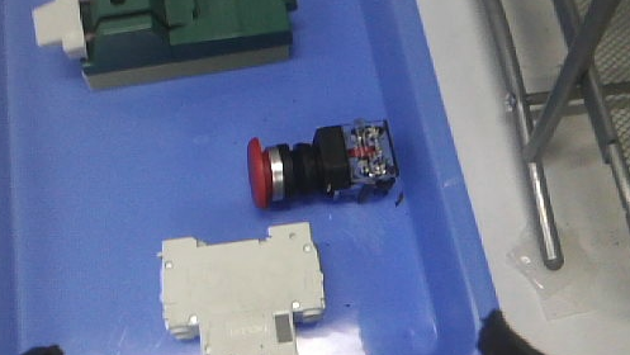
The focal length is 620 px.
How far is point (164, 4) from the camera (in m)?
0.344
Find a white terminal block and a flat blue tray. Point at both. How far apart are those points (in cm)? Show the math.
White terminal block: pixel (241, 299), depth ~ 29.6 cm
Flat blue tray: pixel (8, 218), depth ~ 33.9 cm
Difference in the image plane ~ 13.5 cm
Depth difference = 33.9 - 29.6 = 4.3 cm
Distance = sqrt(difference in the image plane**2 + depth difference**2) = sqrt(13.5**2 + 4.3**2) = 14.2 cm
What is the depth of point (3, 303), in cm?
32.1
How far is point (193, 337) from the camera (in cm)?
31.7
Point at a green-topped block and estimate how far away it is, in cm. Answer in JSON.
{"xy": [185, 22], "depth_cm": 34.3}
